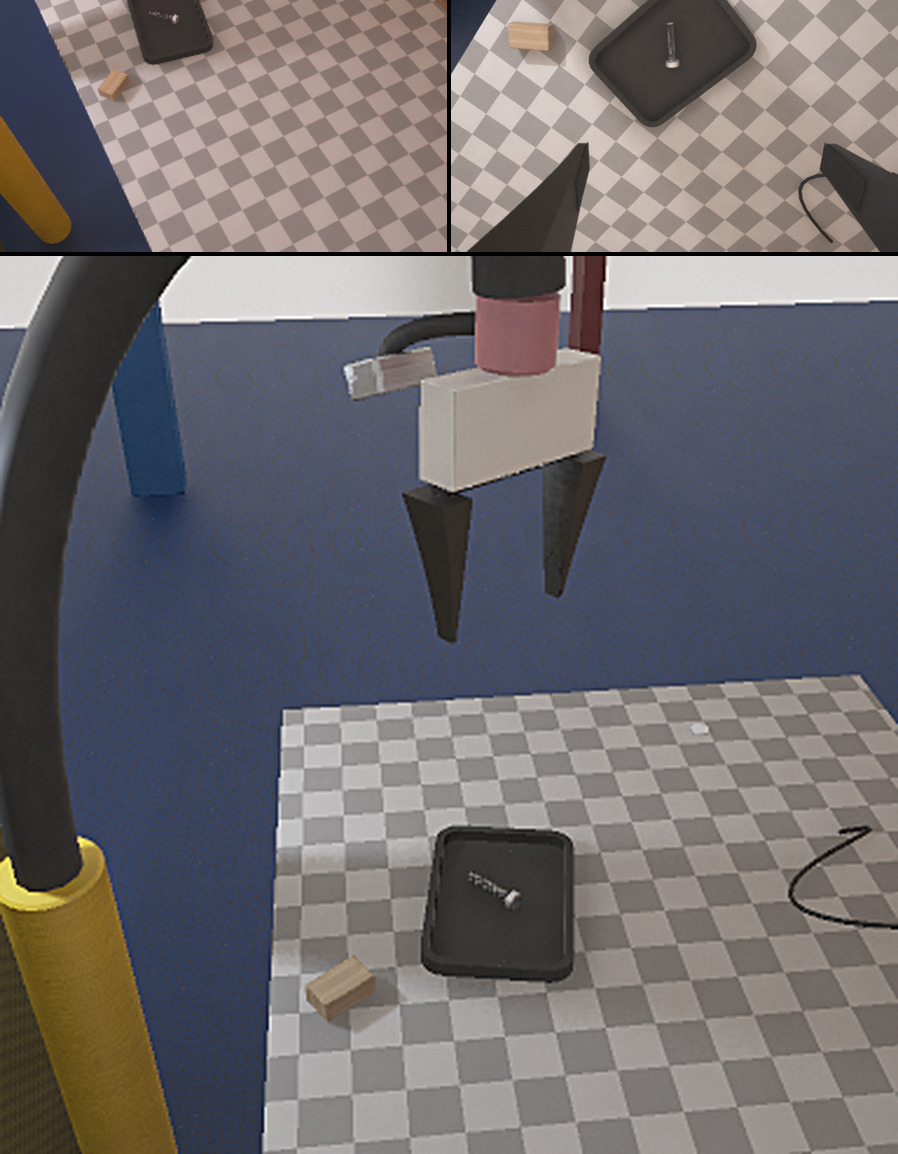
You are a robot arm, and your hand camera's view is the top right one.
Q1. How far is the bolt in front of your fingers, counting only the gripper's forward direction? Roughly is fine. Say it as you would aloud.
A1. Twenty-five centimetres

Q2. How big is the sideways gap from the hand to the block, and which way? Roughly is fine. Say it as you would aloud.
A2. Fifteen centimetres to the left

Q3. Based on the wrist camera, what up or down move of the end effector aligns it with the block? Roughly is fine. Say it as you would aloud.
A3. One centimetre up

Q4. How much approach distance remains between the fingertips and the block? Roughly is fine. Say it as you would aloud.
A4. Twenty-five centimetres

